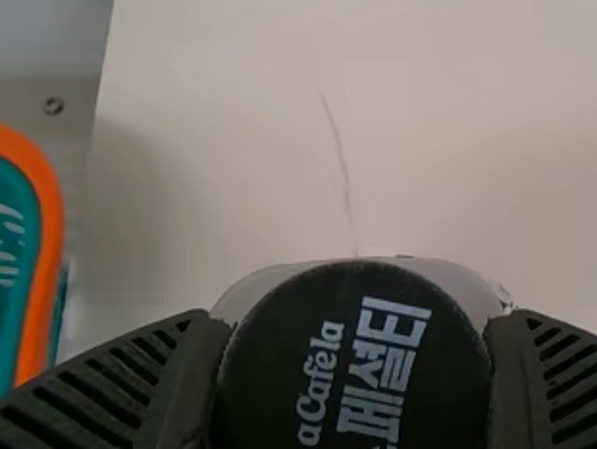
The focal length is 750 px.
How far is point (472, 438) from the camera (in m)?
0.102
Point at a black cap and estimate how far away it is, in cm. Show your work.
Pixel: (357, 370)
Opposite edges: (220, 398), (488, 398)
Size in the image = 488 - 220 = 268 px
Actual size ≈ 3.7 cm
Depth = focal length · actual size / size in the image = 750 · 3.7 / 268 = 10.4 cm
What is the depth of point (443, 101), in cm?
38.1
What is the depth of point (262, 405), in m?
0.103
